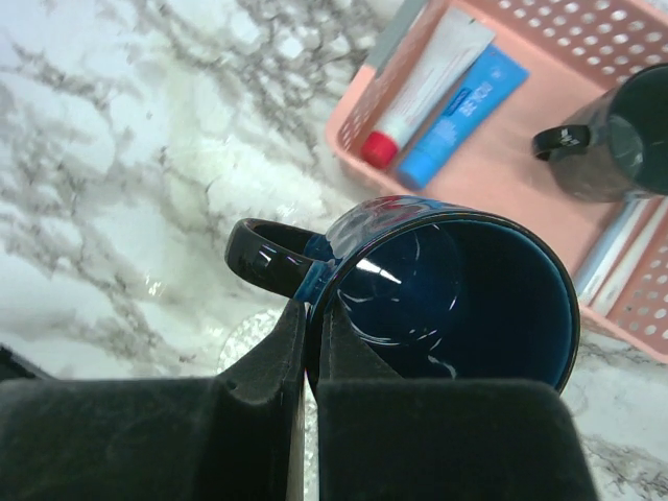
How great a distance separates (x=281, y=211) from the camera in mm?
360

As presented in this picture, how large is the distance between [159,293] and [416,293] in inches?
9.99

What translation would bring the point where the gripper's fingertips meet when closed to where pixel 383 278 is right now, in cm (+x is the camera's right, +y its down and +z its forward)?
(2.8, -0.8, 4.5)

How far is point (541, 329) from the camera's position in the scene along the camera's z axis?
0.149 meters

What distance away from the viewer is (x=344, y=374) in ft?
0.262

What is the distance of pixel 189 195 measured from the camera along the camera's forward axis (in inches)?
14.18

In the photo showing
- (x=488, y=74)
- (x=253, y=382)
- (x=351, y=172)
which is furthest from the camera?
(x=488, y=74)

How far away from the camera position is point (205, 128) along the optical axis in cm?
36.2

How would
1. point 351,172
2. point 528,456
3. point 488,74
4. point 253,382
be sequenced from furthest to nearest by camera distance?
point 488,74 → point 351,172 → point 253,382 → point 528,456

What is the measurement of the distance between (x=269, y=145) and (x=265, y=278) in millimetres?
252

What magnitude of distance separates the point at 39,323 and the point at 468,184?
397 mm

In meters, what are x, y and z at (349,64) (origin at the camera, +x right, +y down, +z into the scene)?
(0.011, -0.170, 0.365)

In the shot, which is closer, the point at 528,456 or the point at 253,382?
the point at 528,456

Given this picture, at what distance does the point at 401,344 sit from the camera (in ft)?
0.637

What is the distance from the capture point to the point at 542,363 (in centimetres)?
14.7

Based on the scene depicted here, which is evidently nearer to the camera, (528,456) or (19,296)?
(528,456)

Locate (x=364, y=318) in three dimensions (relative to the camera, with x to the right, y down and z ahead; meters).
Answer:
(0.013, 0.031, 0.195)

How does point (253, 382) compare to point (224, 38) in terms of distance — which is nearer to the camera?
point (253, 382)

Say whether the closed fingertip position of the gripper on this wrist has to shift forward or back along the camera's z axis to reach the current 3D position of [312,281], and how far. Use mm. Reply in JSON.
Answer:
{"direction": "back", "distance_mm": 19}

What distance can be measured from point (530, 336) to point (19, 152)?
1.408 feet

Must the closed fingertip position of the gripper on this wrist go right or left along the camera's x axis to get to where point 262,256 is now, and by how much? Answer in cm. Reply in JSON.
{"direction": "left", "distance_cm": 1.9}

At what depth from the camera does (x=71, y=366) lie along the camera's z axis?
35.4cm

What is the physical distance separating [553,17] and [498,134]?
98 mm

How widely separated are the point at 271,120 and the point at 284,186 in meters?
0.060

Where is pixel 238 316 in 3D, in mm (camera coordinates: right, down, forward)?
(-86, 55, 357)

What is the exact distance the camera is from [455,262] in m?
0.189

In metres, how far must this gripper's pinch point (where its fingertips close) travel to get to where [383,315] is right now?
0.055
